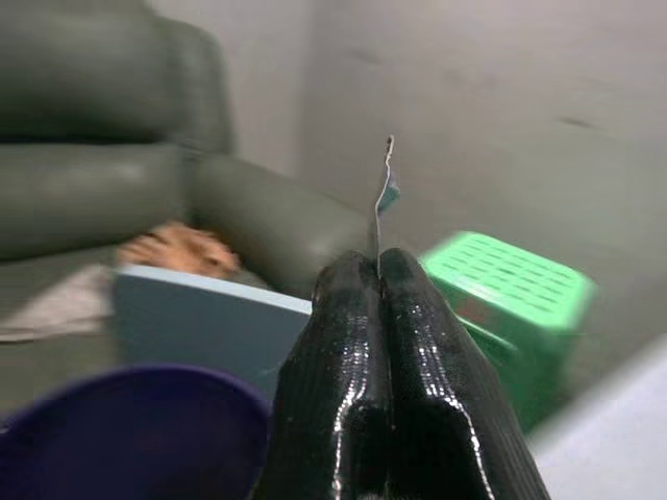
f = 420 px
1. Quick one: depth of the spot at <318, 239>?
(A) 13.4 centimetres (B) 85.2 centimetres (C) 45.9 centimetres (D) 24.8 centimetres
B
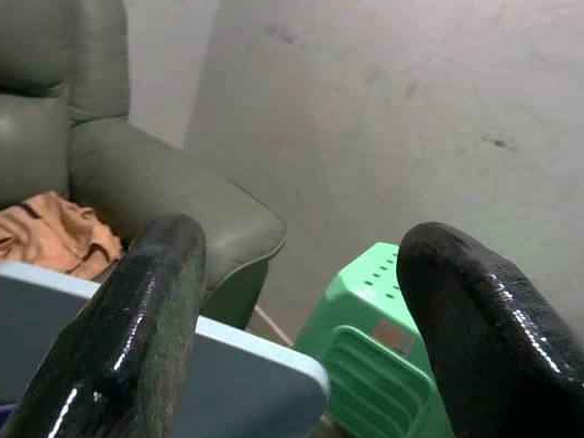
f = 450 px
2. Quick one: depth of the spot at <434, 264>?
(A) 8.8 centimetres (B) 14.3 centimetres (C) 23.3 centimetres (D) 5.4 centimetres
A
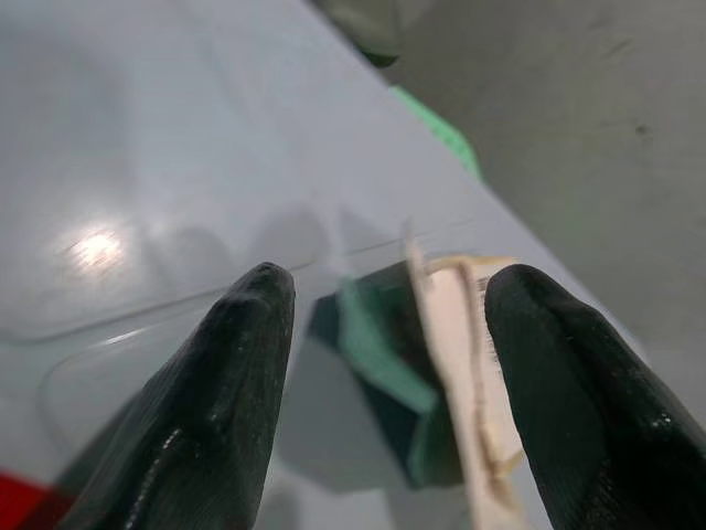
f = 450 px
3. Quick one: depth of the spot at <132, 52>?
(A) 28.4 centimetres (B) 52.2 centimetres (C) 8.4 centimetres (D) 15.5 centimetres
D
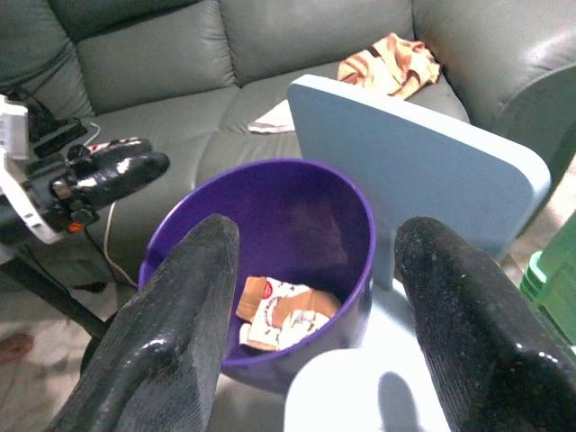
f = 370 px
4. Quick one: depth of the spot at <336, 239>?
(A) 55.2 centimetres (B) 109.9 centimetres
A
